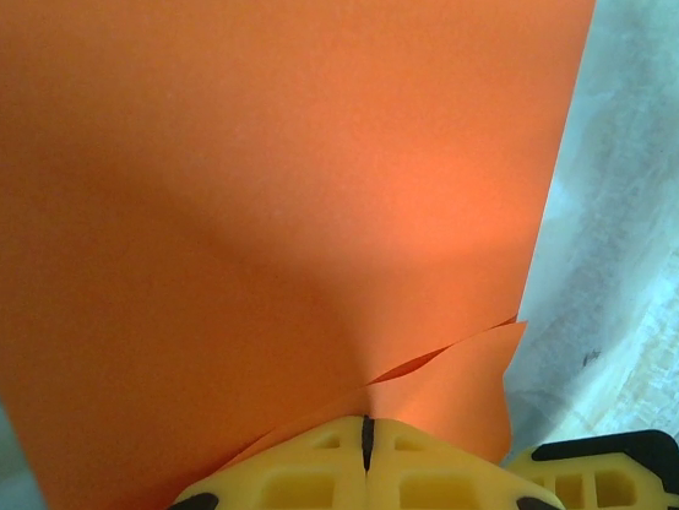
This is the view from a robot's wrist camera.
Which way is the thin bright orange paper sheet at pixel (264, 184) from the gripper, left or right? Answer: left
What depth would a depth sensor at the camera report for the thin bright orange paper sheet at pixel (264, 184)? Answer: 0.063 meters
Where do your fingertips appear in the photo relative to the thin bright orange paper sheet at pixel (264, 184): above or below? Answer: below
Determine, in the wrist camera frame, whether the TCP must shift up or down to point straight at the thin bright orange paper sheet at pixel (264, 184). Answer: up
